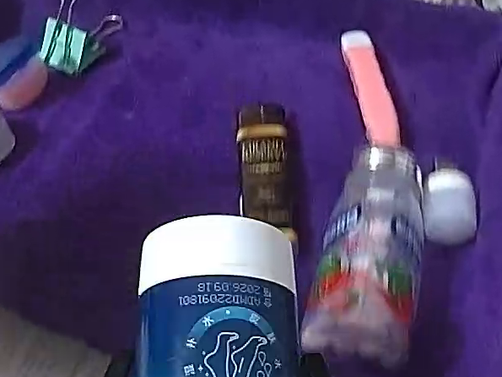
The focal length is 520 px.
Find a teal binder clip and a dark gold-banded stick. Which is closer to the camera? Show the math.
Teal binder clip: at (73, 45), depth ~ 28.2 cm
Dark gold-banded stick: at (265, 167), depth ~ 22.2 cm
Compare the depths: 22.2 < 28.2
Closer: dark gold-banded stick
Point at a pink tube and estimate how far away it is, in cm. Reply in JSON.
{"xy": [373, 91], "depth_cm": 23.7}
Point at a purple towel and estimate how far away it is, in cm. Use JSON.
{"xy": [175, 159], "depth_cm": 24.5}
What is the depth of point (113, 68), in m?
0.29
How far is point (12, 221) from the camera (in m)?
0.24
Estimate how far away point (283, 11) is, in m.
0.27
